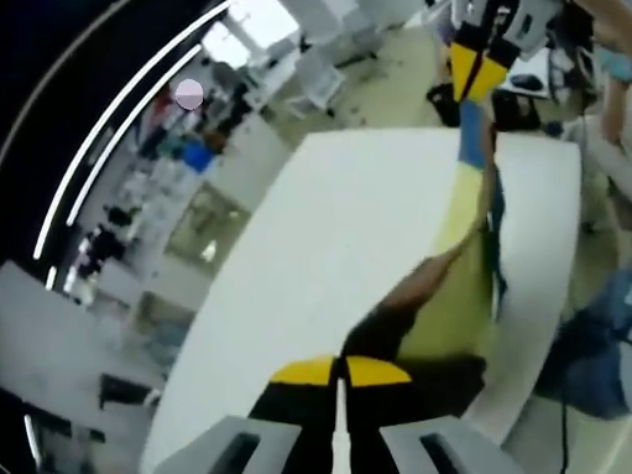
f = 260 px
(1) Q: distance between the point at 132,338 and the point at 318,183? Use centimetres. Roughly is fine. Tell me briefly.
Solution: Between the point at 132,338 and the point at 318,183, the distance is 265 centimetres.
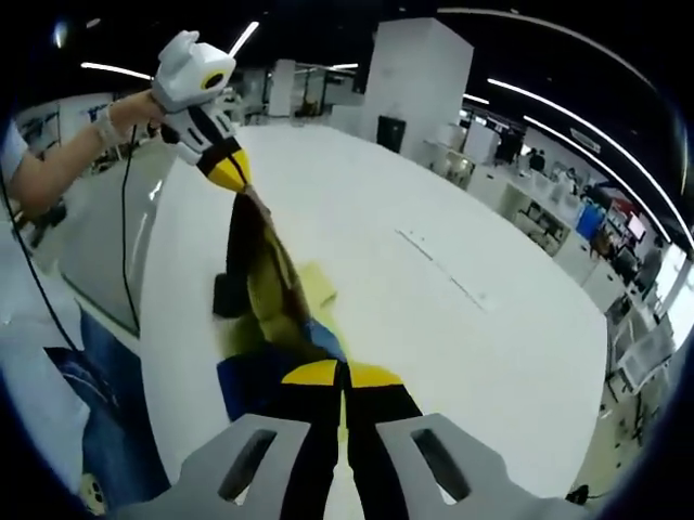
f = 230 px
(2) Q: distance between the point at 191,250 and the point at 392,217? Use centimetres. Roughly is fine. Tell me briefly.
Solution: Between the point at 191,250 and the point at 392,217, the distance is 50 centimetres.
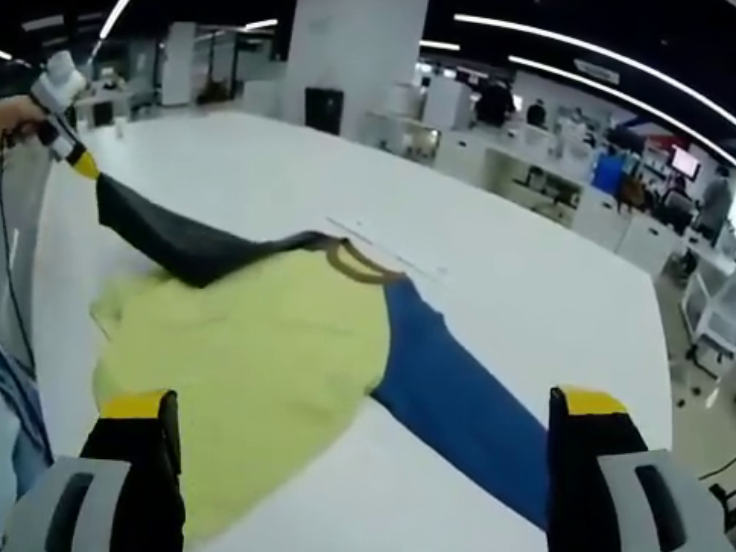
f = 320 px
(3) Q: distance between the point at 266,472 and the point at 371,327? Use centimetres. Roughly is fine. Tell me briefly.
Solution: Between the point at 266,472 and the point at 371,327, the distance is 22 centimetres.
